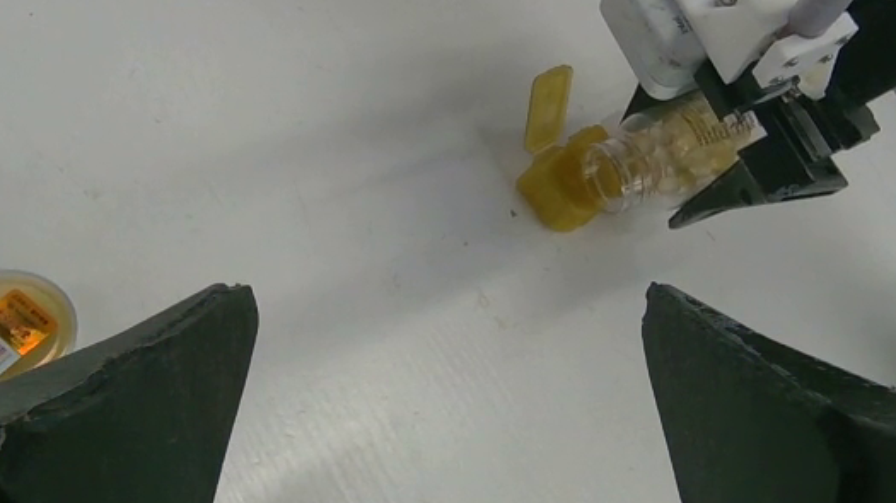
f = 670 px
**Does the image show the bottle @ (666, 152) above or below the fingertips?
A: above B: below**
A

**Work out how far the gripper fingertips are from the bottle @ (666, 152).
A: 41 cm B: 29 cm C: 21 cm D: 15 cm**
C

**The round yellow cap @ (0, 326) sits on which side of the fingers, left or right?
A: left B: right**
A

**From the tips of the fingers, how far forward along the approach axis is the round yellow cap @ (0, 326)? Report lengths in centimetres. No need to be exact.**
2 cm

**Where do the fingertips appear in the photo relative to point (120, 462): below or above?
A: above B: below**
A

